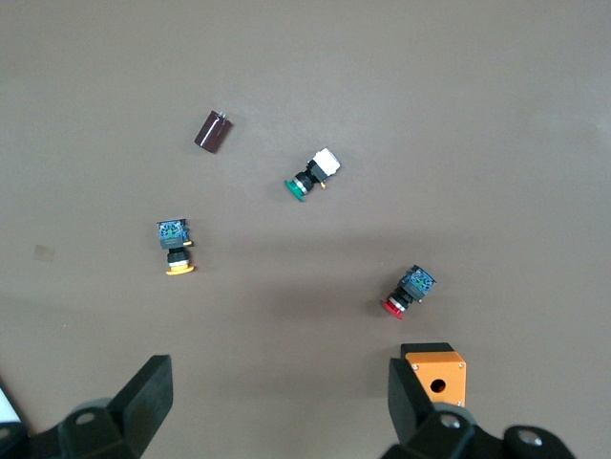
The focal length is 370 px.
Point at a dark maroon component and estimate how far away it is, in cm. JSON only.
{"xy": [213, 133], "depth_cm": 50.6}
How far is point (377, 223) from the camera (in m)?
0.55
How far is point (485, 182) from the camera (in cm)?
53.8
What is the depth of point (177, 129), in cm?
53.0
